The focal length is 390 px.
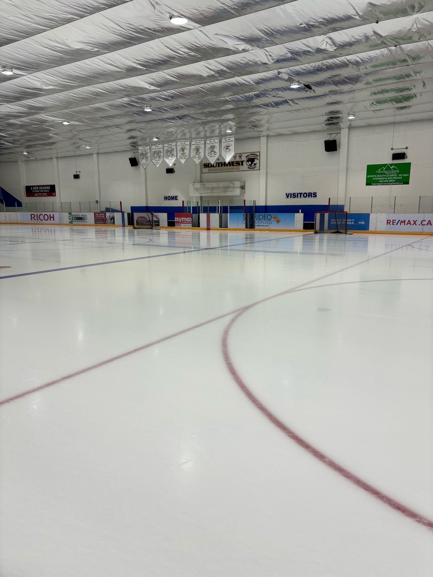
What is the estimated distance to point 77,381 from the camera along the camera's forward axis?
2068 mm

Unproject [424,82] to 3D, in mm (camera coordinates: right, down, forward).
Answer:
(6557, -6493, 12227)

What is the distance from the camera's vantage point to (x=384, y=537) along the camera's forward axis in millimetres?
1077

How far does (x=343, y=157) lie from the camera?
19.0 m

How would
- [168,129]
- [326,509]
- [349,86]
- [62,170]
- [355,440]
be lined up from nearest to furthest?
[326,509] → [355,440] → [349,86] → [168,129] → [62,170]

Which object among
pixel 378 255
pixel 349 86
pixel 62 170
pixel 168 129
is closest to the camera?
pixel 378 255

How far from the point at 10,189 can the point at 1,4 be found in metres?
28.7

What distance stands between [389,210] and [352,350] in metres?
17.5

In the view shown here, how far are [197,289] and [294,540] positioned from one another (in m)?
3.55

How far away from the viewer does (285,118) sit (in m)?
16.9

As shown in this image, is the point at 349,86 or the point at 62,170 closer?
the point at 349,86

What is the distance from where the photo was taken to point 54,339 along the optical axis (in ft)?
9.02

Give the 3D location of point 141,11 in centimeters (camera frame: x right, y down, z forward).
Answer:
(-151, -557, 779)

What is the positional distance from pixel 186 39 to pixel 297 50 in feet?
9.21

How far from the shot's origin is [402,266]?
21.7ft

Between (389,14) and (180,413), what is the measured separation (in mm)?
9404

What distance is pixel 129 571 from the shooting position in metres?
0.97

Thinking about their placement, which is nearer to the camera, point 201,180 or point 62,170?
point 201,180

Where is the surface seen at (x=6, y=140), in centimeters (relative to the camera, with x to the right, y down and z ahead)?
(-1227, -867, 2266)

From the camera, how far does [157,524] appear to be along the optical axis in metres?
1.12

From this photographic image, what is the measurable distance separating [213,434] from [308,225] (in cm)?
1877

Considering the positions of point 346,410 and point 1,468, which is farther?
point 346,410

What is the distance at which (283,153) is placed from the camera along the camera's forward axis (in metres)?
20.7
